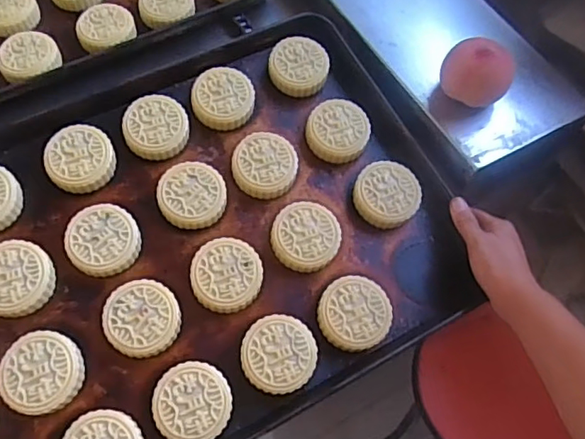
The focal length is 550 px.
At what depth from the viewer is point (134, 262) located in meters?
0.56

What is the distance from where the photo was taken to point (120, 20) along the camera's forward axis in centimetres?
68.0

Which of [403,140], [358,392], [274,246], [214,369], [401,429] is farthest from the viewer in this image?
[358,392]

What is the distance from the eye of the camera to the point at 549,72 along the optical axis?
2.152ft

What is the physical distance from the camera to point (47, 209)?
22.65 inches

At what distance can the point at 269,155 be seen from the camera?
0.59m

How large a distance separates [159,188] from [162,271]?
8.8 cm

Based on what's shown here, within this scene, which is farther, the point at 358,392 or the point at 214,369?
the point at 358,392

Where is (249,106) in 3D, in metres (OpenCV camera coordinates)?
(-0.049, -0.129, 0.621)

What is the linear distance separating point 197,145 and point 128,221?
0.12 metres

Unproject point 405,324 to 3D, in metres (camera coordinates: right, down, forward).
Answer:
(0.115, 0.107, 0.565)

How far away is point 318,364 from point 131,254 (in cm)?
21.4

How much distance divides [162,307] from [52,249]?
0.14 m

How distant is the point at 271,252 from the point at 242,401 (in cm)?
15.1

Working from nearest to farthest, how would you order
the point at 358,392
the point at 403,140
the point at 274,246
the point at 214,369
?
the point at 214,369 → the point at 274,246 → the point at 403,140 → the point at 358,392

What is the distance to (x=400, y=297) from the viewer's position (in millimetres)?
576

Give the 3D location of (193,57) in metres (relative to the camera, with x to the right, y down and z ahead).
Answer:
(-0.118, -0.193, 0.644)

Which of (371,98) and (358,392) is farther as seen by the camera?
(358,392)

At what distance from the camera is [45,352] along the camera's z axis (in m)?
0.50

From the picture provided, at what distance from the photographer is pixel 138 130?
0.59m

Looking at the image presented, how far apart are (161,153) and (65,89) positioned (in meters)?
0.13

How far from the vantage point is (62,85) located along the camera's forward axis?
0.61m

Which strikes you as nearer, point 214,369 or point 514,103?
point 214,369
